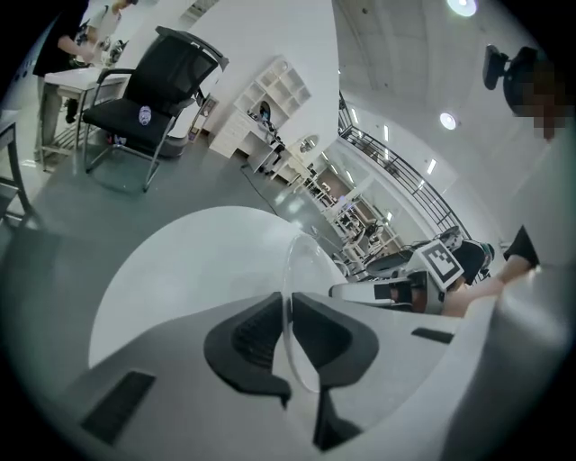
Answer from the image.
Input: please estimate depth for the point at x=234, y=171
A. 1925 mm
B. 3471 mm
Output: A.
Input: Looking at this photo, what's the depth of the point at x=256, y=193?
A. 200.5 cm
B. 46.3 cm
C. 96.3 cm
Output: A.
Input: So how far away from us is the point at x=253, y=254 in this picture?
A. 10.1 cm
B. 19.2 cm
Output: B.
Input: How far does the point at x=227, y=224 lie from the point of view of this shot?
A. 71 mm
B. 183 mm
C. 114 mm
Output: B.
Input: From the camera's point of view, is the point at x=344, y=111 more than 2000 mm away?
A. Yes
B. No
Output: A.
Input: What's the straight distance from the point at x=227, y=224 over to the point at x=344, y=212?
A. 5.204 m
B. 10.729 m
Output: A.
